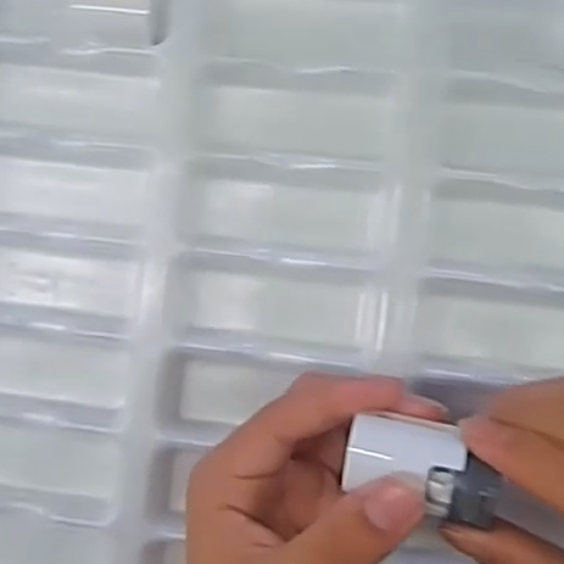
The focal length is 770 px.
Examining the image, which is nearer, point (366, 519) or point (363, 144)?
point (366, 519)

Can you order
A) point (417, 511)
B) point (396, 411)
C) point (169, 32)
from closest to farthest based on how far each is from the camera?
point (417, 511)
point (396, 411)
point (169, 32)

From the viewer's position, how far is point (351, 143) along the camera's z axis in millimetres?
363

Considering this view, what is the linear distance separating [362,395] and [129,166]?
158mm

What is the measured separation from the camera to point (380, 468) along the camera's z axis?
0.25 metres

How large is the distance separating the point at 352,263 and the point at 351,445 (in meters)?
0.12

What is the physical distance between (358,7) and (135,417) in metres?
0.21

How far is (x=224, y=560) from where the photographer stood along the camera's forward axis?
276 mm

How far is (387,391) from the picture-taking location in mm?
267

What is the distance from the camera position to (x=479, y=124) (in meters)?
0.36

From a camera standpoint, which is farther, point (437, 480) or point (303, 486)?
point (303, 486)

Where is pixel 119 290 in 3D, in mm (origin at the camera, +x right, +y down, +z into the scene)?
(-78, 4, 361)

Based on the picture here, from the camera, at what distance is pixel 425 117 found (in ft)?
1.18

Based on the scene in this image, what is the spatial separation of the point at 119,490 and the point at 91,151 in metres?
0.16

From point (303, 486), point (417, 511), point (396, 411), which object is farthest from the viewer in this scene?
point (303, 486)

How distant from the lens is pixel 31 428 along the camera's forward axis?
35.4cm

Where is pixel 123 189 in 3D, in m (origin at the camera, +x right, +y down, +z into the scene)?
(-0.079, -0.046, 0.374)

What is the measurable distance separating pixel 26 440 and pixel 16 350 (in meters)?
0.04

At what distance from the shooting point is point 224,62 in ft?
1.18

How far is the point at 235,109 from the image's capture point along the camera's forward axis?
36.1cm

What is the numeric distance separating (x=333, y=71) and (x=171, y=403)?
0.17m

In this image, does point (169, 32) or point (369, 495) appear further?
point (169, 32)

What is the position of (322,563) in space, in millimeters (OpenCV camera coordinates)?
(12, 89, 248)
